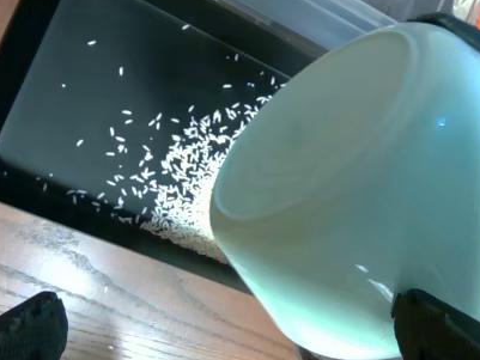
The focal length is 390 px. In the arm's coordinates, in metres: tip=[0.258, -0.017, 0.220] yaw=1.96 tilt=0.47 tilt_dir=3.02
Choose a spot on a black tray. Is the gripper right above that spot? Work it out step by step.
Black tray: pixel (16, 147)
Where the gripper would land: (158, 200)
Error right in the image ≈ -0.106 m
Error up in the image ≈ 0.041 m
Image right, in the arm's axes = (cos(yaw), sin(yaw)) = (cos(1.96), sin(1.96)) = (-0.379, 0.925)
Image up, in the arm's axes = (-sin(yaw), cos(yaw)) = (-0.925, -0.379)
Move = error right × image right + error up × image up = -0.106 × (-0.379, 0.925) + 0.041 × (-0.925, -0.379) = (0.002, -0.114) m
Target = tip + move = (0.258, -0.017) + (0.002, -0.114) = (0.260, -0.131) m
Length of the move = √(0.002² + (-0.114)²) = 0.114 m
Lined up (within 0.02 m)? 0.114 ≥ 0.02, so no
